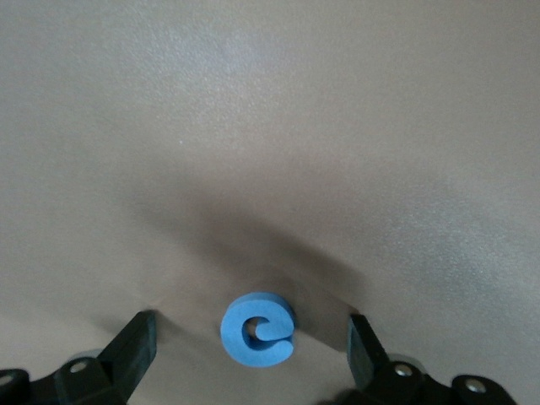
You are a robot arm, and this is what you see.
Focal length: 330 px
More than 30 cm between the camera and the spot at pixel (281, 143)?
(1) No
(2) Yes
(1) No
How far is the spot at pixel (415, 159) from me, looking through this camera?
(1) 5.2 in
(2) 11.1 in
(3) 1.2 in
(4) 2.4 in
(1) 5.2 in
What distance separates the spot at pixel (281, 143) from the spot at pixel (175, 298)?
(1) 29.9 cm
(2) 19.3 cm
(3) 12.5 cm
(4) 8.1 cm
(4) 8.1 cm
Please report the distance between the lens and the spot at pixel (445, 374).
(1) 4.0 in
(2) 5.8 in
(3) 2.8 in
(2) 5.8 in
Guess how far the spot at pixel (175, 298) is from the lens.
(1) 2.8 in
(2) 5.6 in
(2) 5.6 in
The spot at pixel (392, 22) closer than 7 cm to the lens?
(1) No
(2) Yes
(1) No
